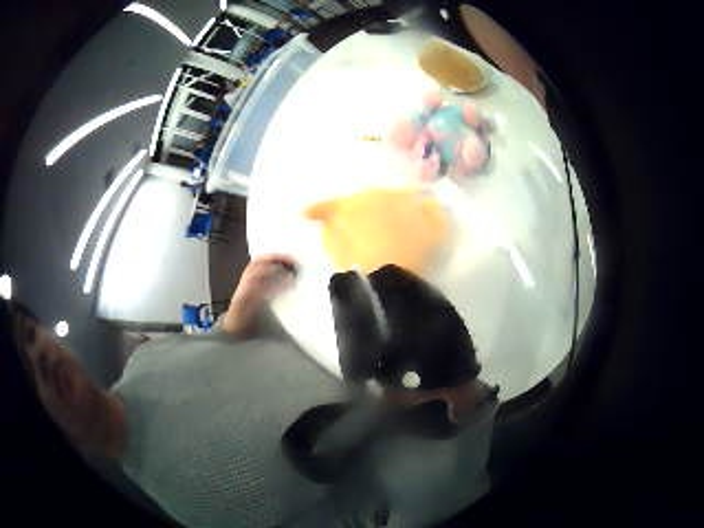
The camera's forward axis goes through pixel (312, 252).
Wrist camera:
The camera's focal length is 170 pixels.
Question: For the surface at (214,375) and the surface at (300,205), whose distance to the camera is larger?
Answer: The surface at (300,205).

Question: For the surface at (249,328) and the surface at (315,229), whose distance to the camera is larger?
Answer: The surface at (249,328).

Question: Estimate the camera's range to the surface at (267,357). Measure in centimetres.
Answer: 30.5 centimeters.

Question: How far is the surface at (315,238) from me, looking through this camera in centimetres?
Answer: 32.2 centimeters.

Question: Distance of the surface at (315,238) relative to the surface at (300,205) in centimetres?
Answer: 9.2 centimeters.

